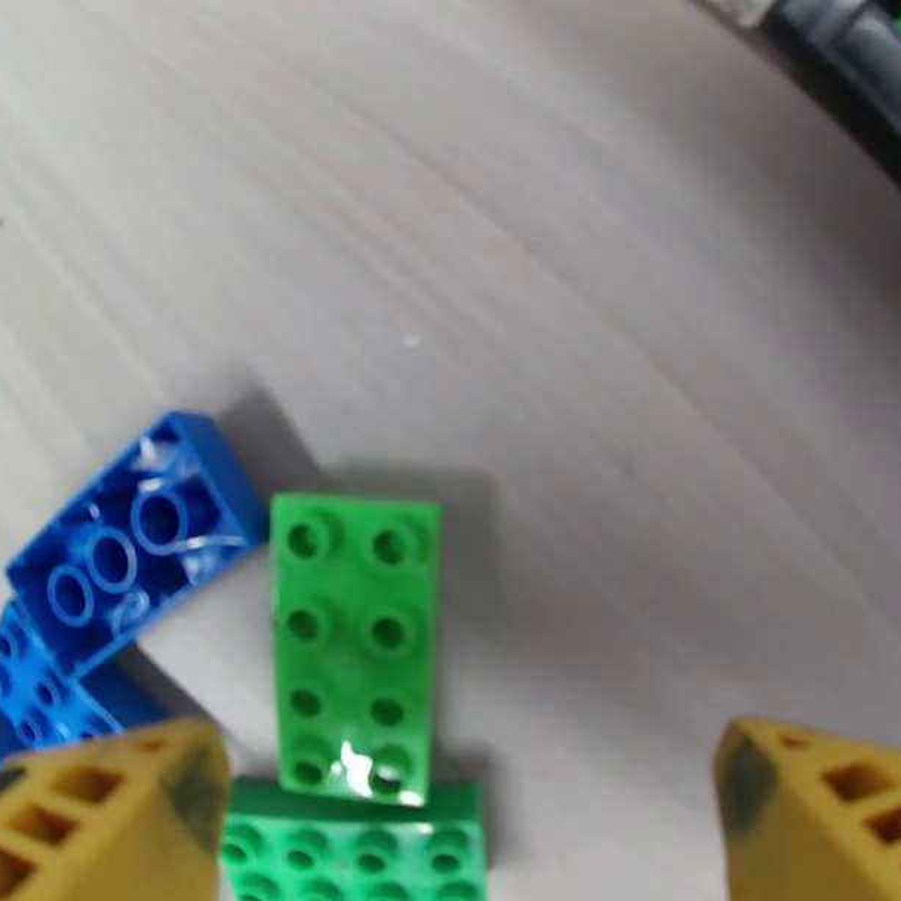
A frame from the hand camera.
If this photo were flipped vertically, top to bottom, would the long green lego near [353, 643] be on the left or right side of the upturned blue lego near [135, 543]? right
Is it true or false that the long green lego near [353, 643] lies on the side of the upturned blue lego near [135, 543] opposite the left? true
